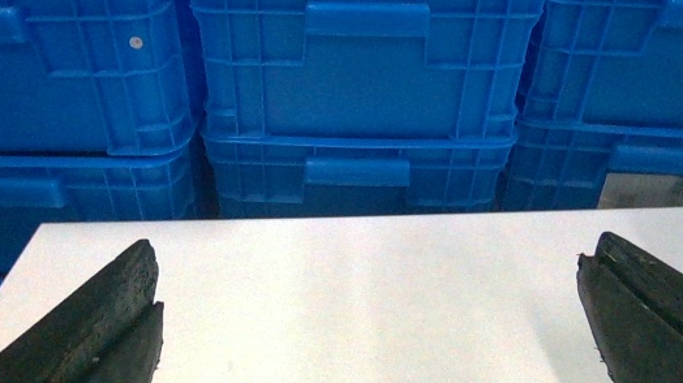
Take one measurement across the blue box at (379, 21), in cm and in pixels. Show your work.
Real size ≈ 29.0 cm
Edge pixels: (198, 20), (534, 23)
Apparent size = √((534 - 198)² + (23 - 20)²) = 336 px
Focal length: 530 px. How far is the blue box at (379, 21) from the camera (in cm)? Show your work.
Distance = focal length · real size / apparent size = 530 · 29.0 / 336 = 45.7 cm
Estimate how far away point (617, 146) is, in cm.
54.3
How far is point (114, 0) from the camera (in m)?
0.40
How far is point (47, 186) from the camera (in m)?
0.48
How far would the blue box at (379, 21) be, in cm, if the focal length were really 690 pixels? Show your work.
Distance = focal length · real size / apparent size = 690 · 29.0 / 336 = 59.6 cm
